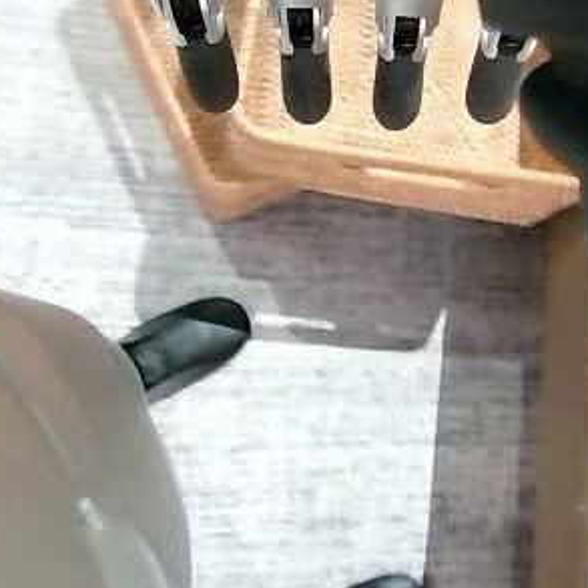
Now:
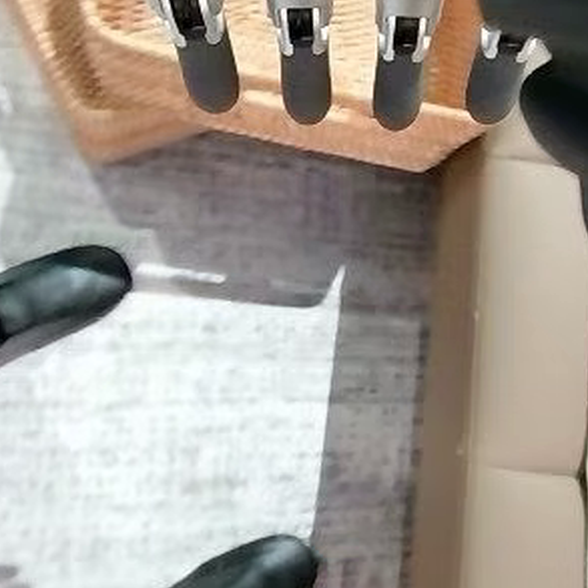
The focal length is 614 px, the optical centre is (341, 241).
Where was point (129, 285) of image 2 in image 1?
[249, 335]
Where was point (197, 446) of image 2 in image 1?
[314, 487]
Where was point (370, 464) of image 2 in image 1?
[477, 505]
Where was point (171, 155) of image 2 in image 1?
[284, 210]
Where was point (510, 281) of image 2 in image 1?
out of view
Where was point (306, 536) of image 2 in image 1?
[418, 575]
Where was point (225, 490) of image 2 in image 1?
[341, 530]
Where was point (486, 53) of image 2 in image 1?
on the gripper
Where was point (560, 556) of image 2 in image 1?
out of view
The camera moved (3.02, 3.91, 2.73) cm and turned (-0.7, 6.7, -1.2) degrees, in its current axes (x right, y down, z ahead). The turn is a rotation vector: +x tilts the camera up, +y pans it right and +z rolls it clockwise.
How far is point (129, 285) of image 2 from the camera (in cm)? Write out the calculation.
Same point in image 1: (249, 335)
Lens distortion: small
Corrected for the turn = (249, 335) rotated by (0.7, -6.7, 1.2) degrees = (172, 327)
Parallax in x = 172 − 129 = 43 px
Pixels from centre = 172 − 341 = -169 px
Depth = (focal length × move right − pixels from centre × move ahead) ÷ parallax = (614 × 3.02 − (-169) × 2.73) ÷ 43 = (1854.28 − (-461.37)) ÷ 43 = 2315.65 ÷ 43 = 53.9 cm
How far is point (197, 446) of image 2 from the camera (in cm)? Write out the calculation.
Same point in image 1: (314, 487)
Lens distortion: small
Corrected for the turn = (314, 487) rotated by (0.7, -6.7, 1.2) degrees = (237, 480)
Parallax in x = 237 − 197 = 40 px
Pixels from centre = 237 − 341 = -104 px
Depth = (focal length × move right − pixels from centre × move ahead) ÷ parallax = (614 × 3.02 − (-104) × 2.73) ÷ 40 = (1854.28 − (-283.92)) ÷ 40 = 2138.2 ÷ 40 = 53.5 cm
